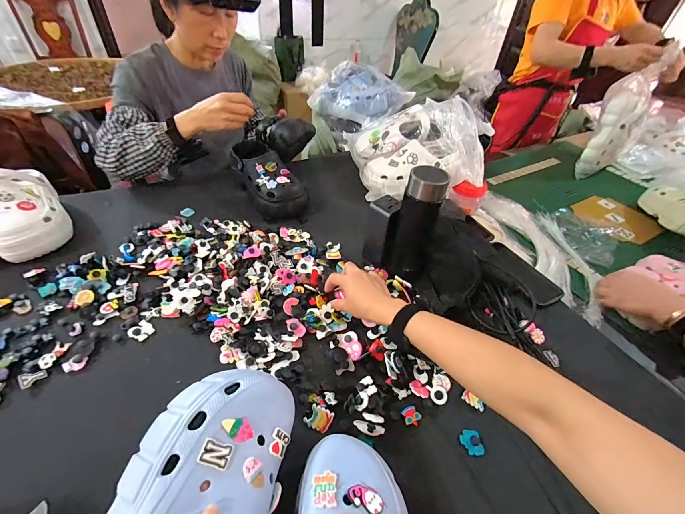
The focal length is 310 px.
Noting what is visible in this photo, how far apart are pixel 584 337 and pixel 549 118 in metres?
1.158

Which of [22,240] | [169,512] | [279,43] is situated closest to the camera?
[169,512]

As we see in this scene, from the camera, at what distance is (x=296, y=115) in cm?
229.9

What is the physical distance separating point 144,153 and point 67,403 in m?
0.491

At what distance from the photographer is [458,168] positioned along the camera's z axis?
78.5cm

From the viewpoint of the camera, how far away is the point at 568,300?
0.708m

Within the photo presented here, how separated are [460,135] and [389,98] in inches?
16.44

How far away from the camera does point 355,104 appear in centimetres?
106.7

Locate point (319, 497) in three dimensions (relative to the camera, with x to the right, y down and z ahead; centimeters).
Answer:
(-1.9, 20.7, 27.0)

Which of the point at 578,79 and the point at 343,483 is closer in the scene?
the point at 343,483

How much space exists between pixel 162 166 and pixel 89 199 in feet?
0.572

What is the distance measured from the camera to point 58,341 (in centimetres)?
44.7

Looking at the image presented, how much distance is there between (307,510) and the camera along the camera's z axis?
0.266 m

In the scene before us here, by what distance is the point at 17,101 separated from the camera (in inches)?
67.93

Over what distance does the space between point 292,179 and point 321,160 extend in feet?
0.805

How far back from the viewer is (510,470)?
365 millimetres

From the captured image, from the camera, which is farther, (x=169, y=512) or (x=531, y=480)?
(x=531, y=480)

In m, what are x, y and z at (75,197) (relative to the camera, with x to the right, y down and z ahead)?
(-0.600, -0.133, 0.703)

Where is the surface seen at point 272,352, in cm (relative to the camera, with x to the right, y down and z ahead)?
(-10.0, 13.7, 45.0)

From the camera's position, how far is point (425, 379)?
17.33 inches

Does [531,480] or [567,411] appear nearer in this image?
[567,411]

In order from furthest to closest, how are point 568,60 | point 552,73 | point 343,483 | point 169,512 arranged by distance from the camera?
point 552,73, point 568,60, point 343,483, point 169,512

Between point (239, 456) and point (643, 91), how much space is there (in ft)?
4.713
